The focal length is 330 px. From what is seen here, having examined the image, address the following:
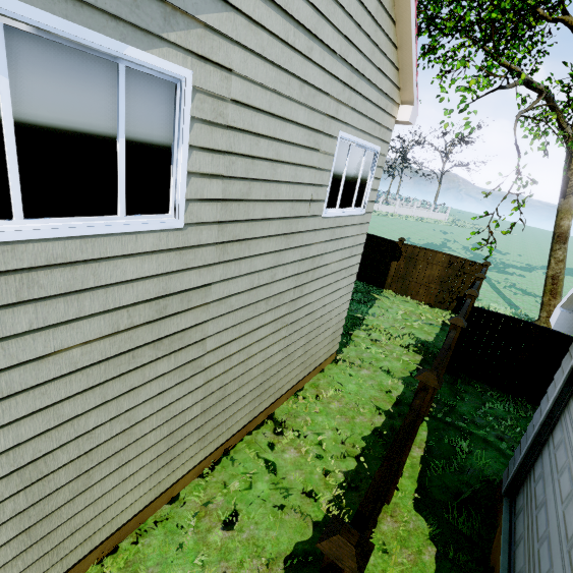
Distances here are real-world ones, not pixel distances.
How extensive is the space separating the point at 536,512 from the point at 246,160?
5.58 metres

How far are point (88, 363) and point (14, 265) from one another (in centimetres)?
112

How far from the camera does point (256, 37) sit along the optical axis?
3255 mm

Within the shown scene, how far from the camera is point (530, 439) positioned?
5.03 meters

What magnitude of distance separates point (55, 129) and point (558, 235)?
1570 centimetres

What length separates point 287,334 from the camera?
6104 mm

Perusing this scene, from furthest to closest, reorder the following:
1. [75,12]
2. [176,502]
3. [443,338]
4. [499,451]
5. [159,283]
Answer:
[443,338] → [499,451] → [176,502] → [159,283] → [75,12]

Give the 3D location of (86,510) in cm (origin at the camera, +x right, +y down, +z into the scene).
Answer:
(-217, 241, 349)

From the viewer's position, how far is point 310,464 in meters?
5.80

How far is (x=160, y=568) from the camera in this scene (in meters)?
4.01

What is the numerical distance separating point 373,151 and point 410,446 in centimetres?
539

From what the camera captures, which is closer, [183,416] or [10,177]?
[10,177]

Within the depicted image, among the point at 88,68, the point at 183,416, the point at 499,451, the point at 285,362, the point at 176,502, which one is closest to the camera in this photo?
the point at 88,68

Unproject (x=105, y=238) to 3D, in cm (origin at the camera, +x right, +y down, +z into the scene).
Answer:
(-152, -41, 266)

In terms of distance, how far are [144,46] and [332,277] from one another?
17.3ft

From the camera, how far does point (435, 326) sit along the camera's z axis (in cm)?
1254

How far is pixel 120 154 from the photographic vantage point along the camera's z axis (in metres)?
2.56

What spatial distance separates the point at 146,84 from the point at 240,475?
547 cm

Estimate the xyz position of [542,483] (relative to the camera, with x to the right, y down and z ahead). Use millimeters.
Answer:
(3298, 2538, 4389)

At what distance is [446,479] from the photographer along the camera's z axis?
6038mm

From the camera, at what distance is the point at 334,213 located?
19.8 feet

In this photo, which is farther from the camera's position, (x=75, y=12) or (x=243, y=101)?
(x=243, y=101)

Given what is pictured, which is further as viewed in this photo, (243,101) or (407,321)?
(407,321)
